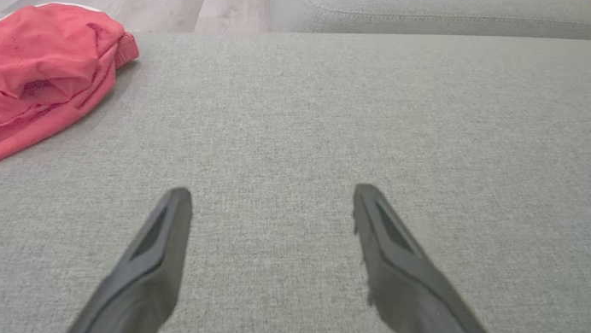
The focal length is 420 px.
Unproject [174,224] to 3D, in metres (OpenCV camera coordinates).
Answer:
(-0.026, 0.013, 0.090)

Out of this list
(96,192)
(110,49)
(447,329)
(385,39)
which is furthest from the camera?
(385,39)

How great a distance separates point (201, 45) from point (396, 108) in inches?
8.07

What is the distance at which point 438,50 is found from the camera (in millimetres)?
419

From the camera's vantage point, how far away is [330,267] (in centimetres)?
20.6

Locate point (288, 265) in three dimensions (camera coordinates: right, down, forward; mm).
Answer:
(-4, 48, 205)

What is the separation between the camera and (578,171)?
0.886 ft

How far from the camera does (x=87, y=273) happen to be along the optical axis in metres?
0.20

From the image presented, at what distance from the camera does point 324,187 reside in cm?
24.6

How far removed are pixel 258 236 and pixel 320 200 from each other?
43 millimetres

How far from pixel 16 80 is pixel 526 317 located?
1.016 feet

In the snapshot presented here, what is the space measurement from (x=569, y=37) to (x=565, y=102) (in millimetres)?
461

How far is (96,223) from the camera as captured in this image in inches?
8.51

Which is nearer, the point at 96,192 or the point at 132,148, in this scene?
the point at 96,192

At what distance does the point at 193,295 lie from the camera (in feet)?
0.63

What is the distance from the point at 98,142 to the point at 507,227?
0.25 m

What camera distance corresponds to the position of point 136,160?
0.839ft

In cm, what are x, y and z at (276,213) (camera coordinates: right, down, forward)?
(-1.1, 2.6, 22.9)

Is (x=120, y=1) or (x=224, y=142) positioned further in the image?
(x=120, y=1)

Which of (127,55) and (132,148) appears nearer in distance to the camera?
(132,148)

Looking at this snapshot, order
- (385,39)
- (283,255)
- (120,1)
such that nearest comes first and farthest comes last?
1. (283,255)
2. (385,39)
3. (120,1)

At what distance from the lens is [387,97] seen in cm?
32.6

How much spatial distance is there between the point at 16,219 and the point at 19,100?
9.5cm
